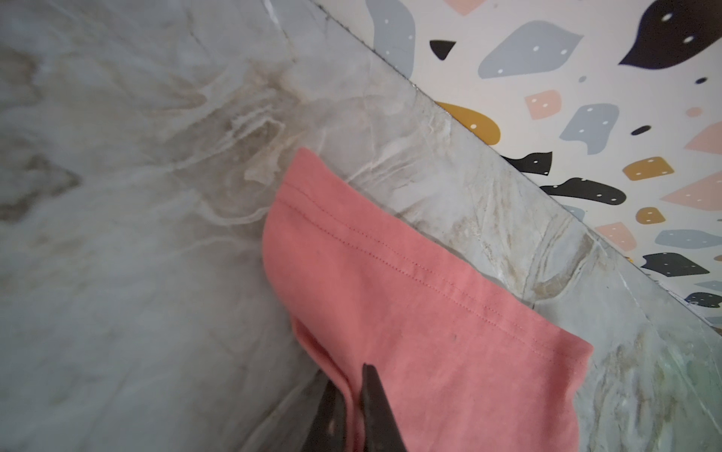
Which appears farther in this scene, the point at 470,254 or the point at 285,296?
the point at 470,254

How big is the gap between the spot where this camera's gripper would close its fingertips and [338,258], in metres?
0.04

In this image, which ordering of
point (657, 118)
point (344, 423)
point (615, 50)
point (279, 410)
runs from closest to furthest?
point (344, 423)
point (279, 410)
point (615, 50)
point (657, 118)

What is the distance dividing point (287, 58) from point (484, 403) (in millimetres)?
174

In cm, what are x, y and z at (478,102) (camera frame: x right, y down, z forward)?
(7.8, -7.9, 16.0)

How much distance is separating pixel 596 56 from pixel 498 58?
0.04 metres

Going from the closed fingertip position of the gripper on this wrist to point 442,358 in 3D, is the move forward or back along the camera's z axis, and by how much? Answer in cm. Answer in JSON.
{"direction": "forward", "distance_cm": 2.3}

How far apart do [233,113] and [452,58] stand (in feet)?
0.40

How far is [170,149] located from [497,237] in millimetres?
163

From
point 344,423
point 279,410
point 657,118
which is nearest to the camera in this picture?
point 344,423

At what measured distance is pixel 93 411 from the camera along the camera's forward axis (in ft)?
0.23

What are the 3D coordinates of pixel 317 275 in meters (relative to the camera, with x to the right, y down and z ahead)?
(-0.014, 0.014, 0.095)

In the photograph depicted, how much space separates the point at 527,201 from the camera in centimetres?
16.7

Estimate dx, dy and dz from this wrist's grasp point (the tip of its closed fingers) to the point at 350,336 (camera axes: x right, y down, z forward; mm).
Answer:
(-1, -15, 4)

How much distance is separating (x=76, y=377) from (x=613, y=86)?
24.5cm

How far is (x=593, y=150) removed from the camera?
0.17 meters

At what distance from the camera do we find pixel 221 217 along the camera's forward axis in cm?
8.9

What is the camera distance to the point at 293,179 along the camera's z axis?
3.90 inches

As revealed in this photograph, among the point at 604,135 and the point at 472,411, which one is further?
the point at 604,135

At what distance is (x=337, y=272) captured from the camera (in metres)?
0.10

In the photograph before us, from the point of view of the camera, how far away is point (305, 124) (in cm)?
10.6

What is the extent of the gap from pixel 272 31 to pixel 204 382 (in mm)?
126

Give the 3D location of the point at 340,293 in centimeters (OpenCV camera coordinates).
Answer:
(-0.6, 2.1, 9.9)

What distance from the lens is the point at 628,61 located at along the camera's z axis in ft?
0.39

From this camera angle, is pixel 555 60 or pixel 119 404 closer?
pixel 119 404

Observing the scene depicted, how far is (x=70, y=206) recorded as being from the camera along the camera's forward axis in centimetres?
7.3

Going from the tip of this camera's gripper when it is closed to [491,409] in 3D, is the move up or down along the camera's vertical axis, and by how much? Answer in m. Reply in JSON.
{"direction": "down", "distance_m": 0.030}
